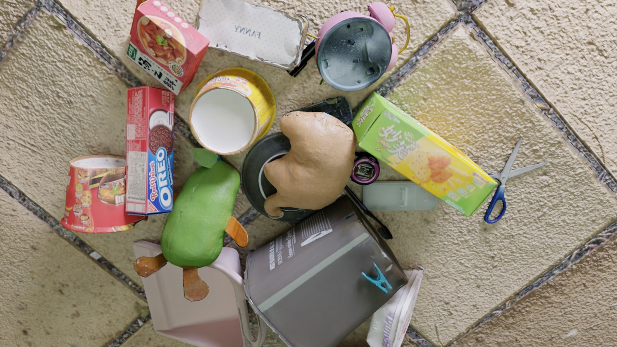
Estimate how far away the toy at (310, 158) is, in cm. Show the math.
Endpoints: (309, 112), (309, 209)
True size: about 16.2 cm
Size in the image = 209 - 112 = 97 px
Focal length: about 440 px
Distance from the camera = focal length * true size / size in the image = 440 * 16.2 / 97 = 73.5 cm
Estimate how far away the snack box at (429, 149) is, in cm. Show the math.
Endpoints: (357, 111), (485, 200)
True size: about 24.9 cm
Size in the image = sqrt((485 - 357)^2 + (200 - 111)^2) = 156 px
Distance from the camera = focal length * true size / size in the image = 440 * 24.9 / 156 = 70.2 cm
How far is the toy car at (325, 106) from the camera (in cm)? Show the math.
Endpoints: (289, 111), (350, 125)
True size: about 10.5 cm
Size in the image = sqrt((350 - 289)^2 + (125 - 111)^2) = 63 px
Distance from the camera = focal length * true size / size in the image = 440 * 10.5 / 63 = 73.3 cm
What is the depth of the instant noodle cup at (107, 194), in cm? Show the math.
Endpoints: (62, 218), (147, 218)
True size: about 14.6 cm
Size in the image = 147 - 62 = 85 px
Distance from the camera = focal length * true size / size in the image = 440 * 14.6 / 85 = 75.6 cm
